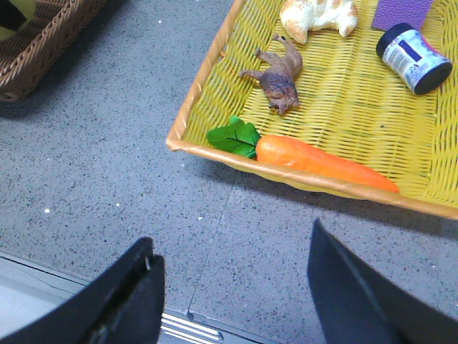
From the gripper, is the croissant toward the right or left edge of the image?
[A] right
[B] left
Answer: A
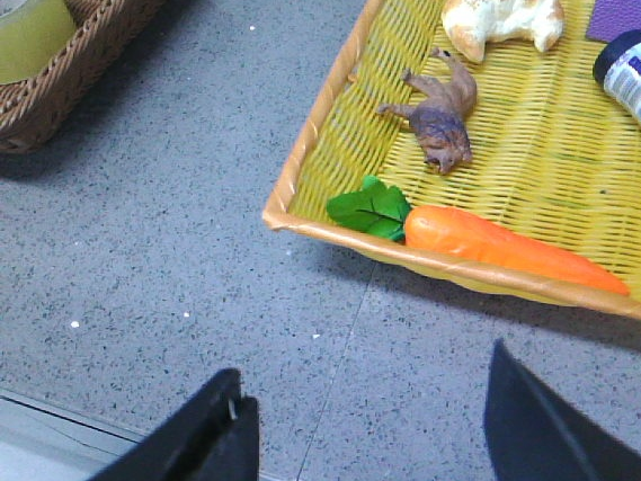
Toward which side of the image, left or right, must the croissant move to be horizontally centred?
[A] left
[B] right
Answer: A
